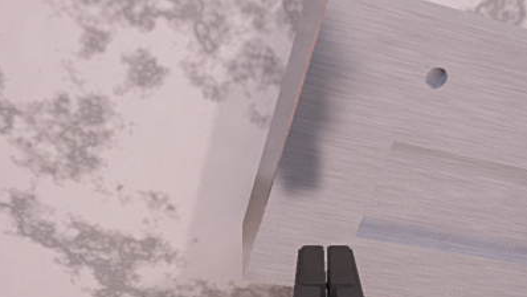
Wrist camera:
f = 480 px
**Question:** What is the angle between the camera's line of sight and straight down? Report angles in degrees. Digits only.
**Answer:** 29

